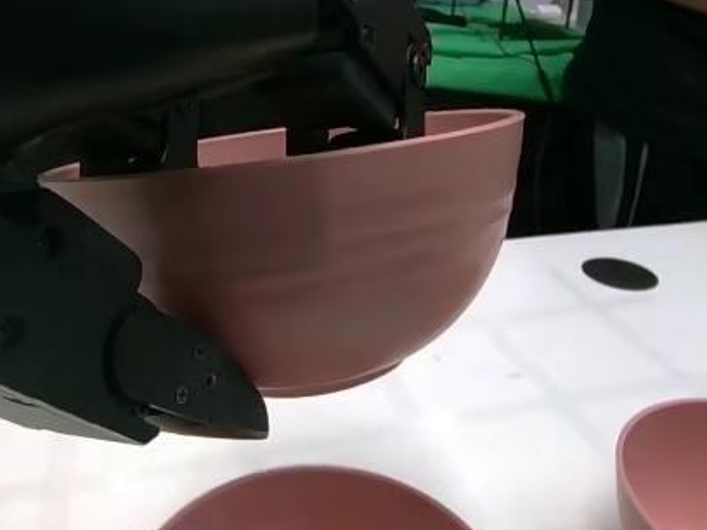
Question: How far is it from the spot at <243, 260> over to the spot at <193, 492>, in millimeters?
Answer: 242 millimeters

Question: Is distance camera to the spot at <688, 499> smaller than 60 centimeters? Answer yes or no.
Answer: yes

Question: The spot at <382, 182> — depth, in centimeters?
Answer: 11.3 centimeters

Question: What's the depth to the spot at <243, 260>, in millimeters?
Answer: 116 millimeters

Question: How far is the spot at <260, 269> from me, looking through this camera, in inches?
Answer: 4.6 inches

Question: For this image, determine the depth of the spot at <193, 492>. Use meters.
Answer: 0.325 meters

